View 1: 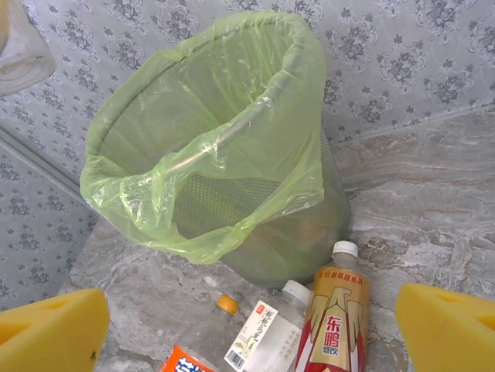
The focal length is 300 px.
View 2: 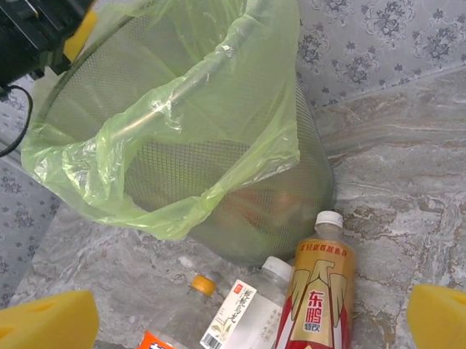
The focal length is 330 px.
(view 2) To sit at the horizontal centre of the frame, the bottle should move left.
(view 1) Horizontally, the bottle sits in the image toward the right.
